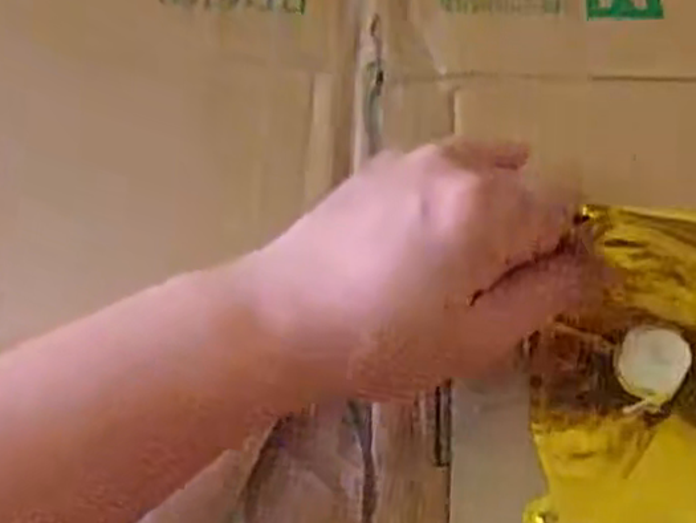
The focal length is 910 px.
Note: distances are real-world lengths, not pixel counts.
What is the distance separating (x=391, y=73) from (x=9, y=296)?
17.5 centimetres

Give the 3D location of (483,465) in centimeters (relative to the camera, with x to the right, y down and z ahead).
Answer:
(4.6, 7.0, 30.9)

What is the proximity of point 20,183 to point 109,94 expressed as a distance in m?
0.05

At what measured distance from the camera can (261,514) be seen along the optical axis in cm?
30.7

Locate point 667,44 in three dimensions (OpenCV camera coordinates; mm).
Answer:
(140, -95, 394)

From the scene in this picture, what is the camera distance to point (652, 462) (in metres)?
0.30

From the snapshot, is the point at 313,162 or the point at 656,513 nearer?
the point at 656,513

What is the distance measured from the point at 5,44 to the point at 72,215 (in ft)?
0.32

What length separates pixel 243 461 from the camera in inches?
12.26

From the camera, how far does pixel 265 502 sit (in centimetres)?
30.8

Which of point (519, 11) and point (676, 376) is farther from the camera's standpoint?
point (519, 11)

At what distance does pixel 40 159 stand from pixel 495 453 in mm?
205

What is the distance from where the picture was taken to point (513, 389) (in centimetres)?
31.4

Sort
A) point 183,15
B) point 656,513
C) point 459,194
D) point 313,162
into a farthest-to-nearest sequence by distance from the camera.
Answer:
point 183,15 > point 313,162 > point 656,513 > point 459,194

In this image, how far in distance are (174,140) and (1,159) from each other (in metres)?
0.06

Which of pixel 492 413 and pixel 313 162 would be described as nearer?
pixel 492 413

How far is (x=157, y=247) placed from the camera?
34.6 cm

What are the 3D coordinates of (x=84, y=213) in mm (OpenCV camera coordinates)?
(-98, -18, 351)

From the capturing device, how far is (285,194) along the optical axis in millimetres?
362

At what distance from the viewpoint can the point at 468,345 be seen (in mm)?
271

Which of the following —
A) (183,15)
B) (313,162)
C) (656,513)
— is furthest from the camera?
(183,15)

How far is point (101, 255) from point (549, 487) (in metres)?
0.18

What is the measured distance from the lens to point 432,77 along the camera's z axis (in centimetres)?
38.8
